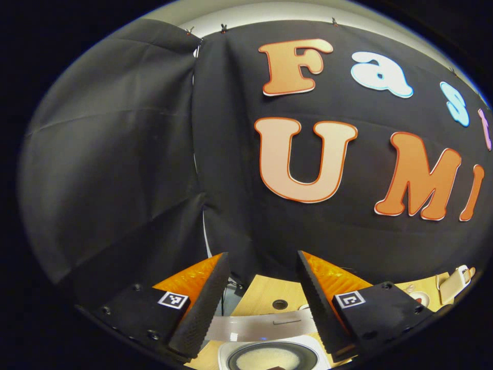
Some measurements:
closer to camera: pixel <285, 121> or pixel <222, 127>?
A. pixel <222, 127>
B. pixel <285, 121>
B.
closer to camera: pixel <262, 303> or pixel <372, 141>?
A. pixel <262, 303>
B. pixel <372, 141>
B.
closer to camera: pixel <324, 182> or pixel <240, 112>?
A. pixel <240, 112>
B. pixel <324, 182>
B.
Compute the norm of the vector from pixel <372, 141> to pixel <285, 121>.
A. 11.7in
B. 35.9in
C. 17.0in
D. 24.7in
A.
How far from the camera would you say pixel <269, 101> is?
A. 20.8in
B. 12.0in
A.
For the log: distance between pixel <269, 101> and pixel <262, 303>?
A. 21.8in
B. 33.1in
B.
